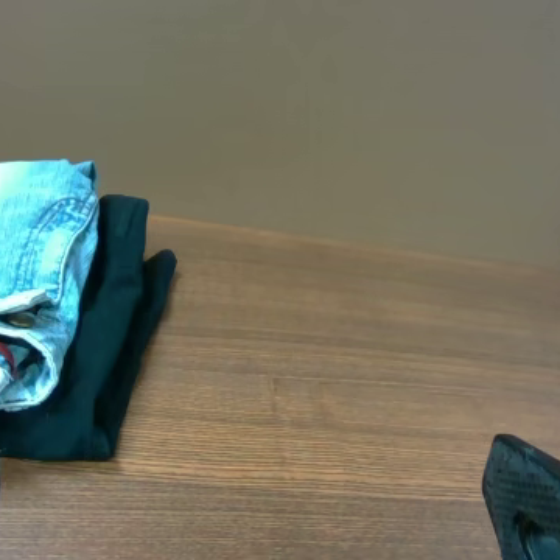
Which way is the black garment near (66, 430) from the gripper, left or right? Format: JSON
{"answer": "left"}
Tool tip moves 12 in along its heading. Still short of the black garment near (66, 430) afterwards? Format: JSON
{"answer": false}
